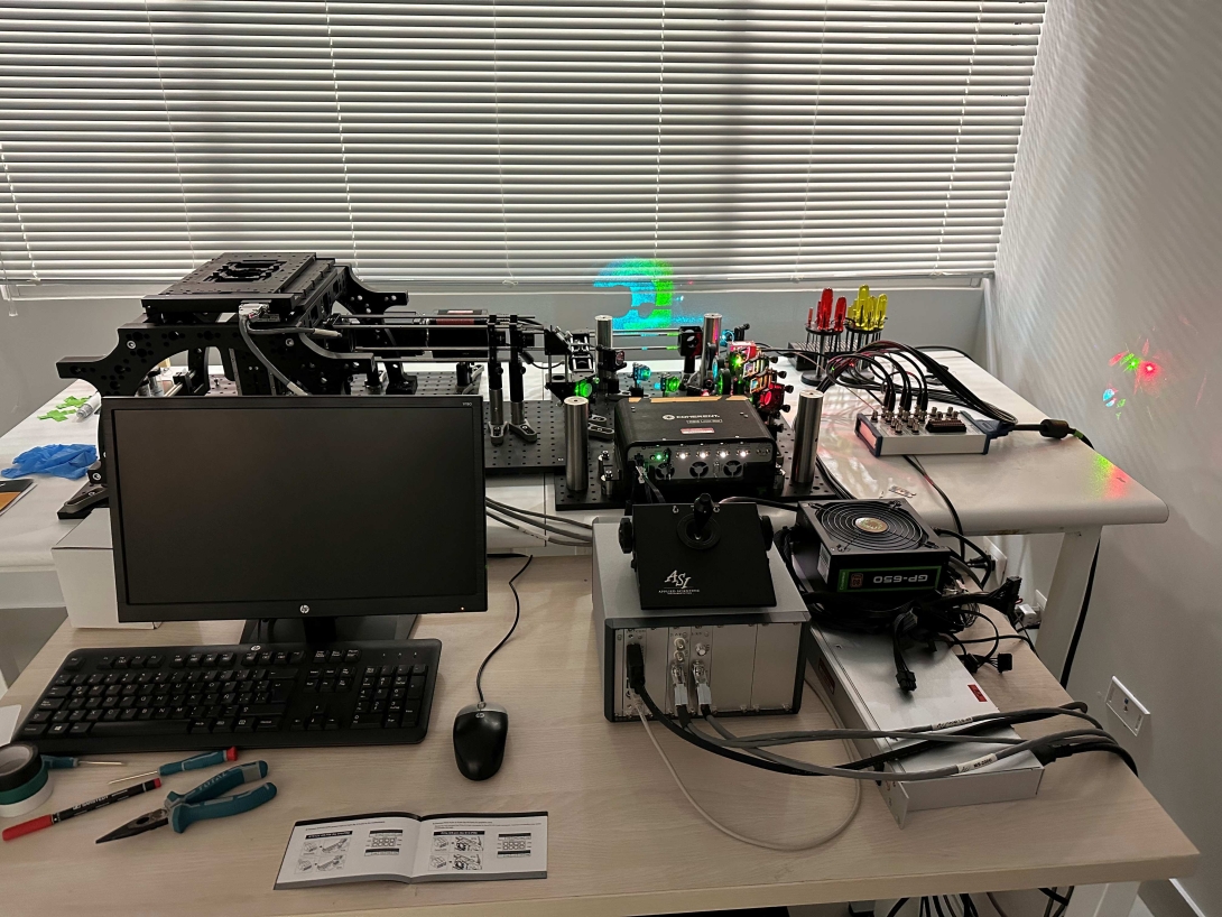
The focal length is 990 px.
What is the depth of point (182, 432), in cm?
114.1
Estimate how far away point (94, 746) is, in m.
1.084
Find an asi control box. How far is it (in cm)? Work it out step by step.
Position in the image: (697, 644)
Endpoints: (595, 614), (803, 670)
Apparent span = √((803 − 595)² + (670 − 614)²) = 215 px
Real span ≈ 23.9 cm
Distance = focal length × real span / apparent span = 990 × 23.9 / 215 = 110.1 cm
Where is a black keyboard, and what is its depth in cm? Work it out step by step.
Position in the image: (235, 698)
Endpoints: (27, 716), (434, 684)
Apparent span = √((434 − 27)² + (716 − 684)²) = 408 px
Real span ≈ 46.5 cm
Distance = focal length × real span / apparent span = 990 × 46.5 / 408 = 112.8 cm
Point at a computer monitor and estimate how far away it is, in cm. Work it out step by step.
Position in the image: (296, 509)
Endpoints: (112, 505), (483, 509)
Apparent span = √((483 − 112)² + (509 − 505)²) = 371 px
Real span ≈ 43.3 cm
Distance = focal length × real span / apparent span = 990 × 43.3 / 371 = 115.5 cm
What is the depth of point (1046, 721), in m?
1.123
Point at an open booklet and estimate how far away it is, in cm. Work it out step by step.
Position in the image: (417, 849)
Endpoints: (285, 853), (546, 844)
Apparent span = √((546 − 285)² + (853 − 844)²) = 261 px
Real span ≈ 25.9 cm
Distance = focal length × real span / apparent span = 990 × 25.9 / 261 = 98.2 cm
